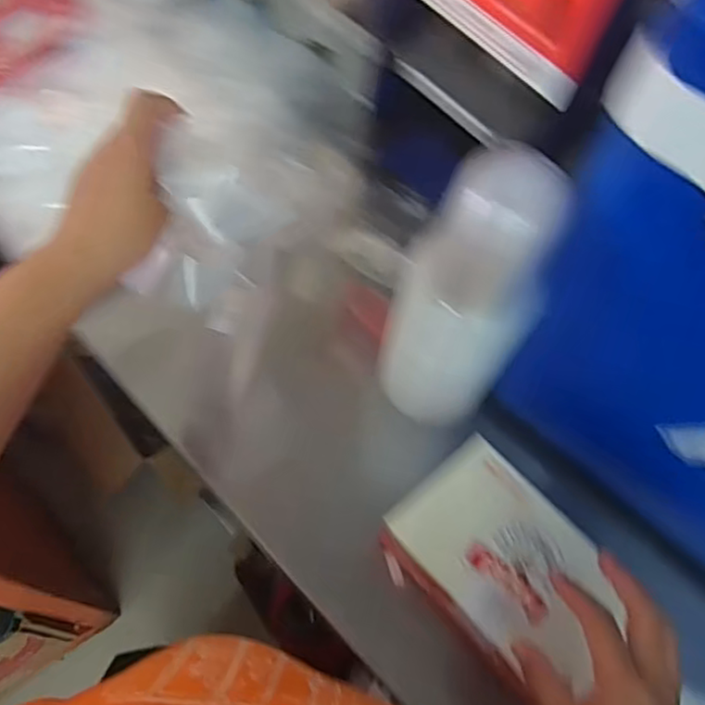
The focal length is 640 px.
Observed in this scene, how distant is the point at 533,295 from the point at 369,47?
14.57 inches

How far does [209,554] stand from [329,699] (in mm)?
1040

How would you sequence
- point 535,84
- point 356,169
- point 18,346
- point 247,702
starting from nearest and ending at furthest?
point 247,702
point 18,346
point 535,84
point 356,169

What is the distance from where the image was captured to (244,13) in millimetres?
824

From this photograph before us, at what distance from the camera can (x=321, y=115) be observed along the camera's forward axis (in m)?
0.72

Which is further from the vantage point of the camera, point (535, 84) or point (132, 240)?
point (535, 84)

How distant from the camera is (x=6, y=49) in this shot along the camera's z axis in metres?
0.71

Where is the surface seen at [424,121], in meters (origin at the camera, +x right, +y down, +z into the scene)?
(0.072, -0.238, 0.677)

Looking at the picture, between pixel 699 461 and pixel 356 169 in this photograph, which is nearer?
pixel 699 461

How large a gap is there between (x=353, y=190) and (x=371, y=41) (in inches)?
5.91

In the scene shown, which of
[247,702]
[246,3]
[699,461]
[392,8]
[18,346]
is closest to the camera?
[247,702]

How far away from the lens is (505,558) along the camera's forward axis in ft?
1.57

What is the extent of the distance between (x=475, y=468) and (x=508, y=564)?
0.08 meters

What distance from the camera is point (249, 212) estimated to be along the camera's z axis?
0.40 m

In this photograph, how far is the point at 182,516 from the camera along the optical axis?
1.27 m

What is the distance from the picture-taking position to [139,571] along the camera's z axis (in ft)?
4.09

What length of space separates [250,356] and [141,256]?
0.490 feet

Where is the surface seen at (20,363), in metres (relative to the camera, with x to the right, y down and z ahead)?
(-0.200, 0.007, 0.368)

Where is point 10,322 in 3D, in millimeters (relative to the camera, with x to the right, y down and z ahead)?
(-201, -17, 360)

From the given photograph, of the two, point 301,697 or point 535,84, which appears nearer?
point 301,697

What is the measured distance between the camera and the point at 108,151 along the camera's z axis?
0.38 meters

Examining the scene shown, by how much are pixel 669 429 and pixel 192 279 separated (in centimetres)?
33.0

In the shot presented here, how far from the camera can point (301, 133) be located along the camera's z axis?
2.306 feet
